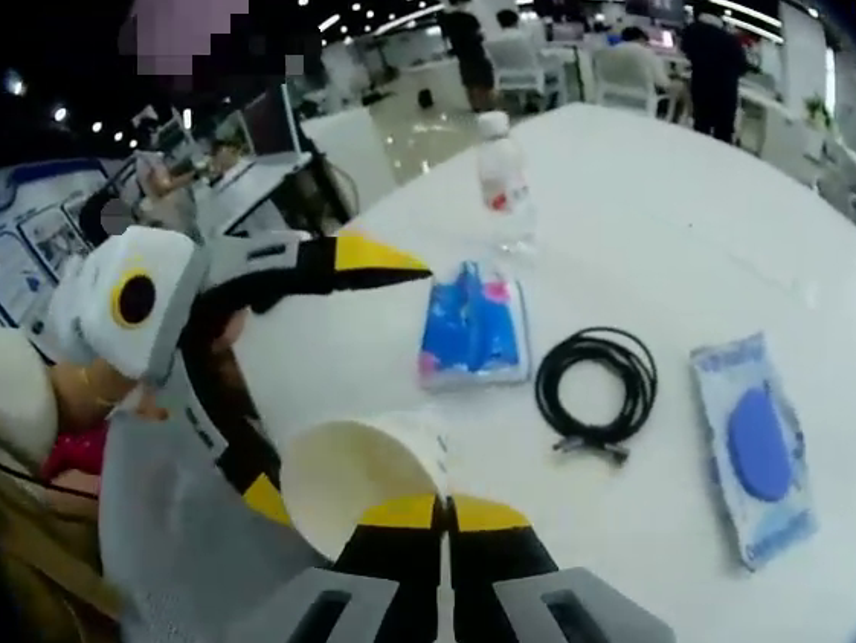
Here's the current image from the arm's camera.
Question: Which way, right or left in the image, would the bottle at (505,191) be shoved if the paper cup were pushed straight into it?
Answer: right

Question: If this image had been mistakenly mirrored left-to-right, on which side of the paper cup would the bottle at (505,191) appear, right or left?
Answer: left

